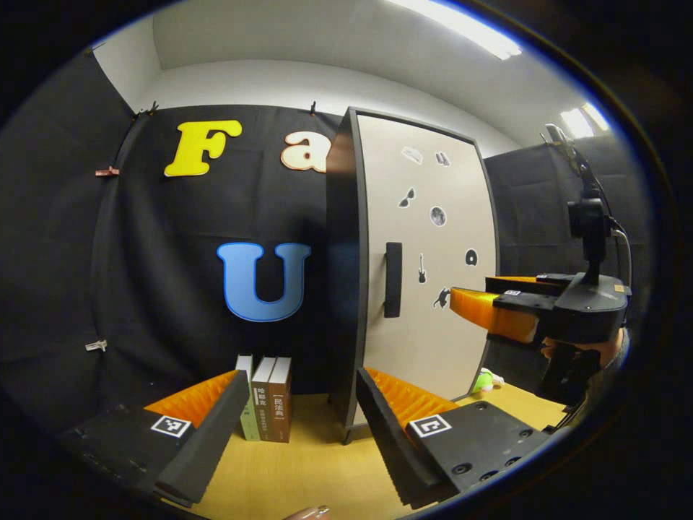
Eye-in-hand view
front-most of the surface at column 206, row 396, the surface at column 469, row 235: the surface at column 206, row 396
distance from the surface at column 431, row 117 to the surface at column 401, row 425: 162.4 centimeters
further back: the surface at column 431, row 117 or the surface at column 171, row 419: the surface at column 431, row 117
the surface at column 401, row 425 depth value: 7.5 centimeters
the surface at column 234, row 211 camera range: 72.9 centimeters
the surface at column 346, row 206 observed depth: 51.3 centimeters
